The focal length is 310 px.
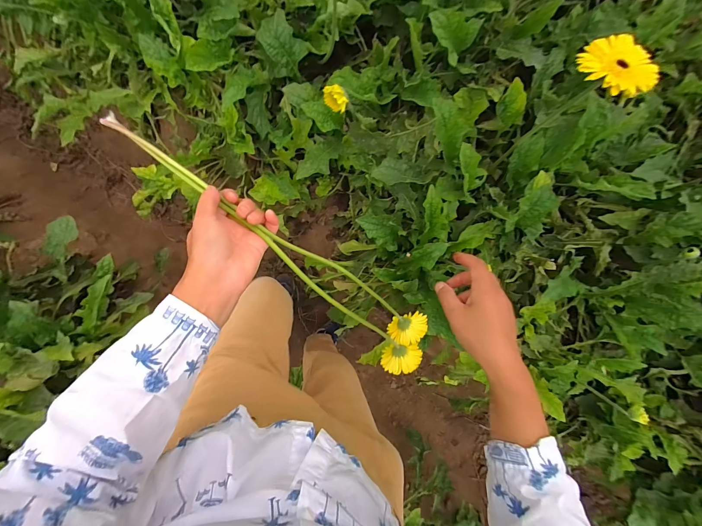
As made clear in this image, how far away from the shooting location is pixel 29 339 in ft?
2.350

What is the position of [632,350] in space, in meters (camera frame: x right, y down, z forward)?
(0.632, 0.197, 0.687)

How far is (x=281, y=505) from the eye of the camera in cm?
25.4

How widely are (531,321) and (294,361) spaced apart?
3.001 ft

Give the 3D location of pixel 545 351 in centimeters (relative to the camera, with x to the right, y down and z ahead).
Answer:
(49.9, 22.6, 78.5)

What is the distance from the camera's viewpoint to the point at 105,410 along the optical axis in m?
0.250

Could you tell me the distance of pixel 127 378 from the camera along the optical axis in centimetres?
26.0

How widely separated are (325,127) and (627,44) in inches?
19.55

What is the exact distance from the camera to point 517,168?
2.189 ft

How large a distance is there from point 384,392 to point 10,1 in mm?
1588

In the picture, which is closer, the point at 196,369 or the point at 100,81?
the point at 196,369

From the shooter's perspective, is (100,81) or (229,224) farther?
(100,81)

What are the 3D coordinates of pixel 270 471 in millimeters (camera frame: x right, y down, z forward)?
(-83, 215, 314)

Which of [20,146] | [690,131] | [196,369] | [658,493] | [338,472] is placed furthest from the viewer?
[20,146]

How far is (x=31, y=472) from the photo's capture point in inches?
8.95

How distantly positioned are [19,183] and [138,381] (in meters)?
1.480

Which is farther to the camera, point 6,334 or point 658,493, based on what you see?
point 658,493

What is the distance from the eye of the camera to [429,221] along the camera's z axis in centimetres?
67.8

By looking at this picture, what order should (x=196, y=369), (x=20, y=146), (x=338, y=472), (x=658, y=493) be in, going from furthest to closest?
(x=20, y=146)
(x=658, y=493)
(x=338, y=472)
(x=196, y=369)

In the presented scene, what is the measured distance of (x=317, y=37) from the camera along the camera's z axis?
2.265 ft

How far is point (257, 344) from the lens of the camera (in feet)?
1.868

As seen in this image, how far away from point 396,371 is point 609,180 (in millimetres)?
584

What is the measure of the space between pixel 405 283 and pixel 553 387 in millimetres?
495
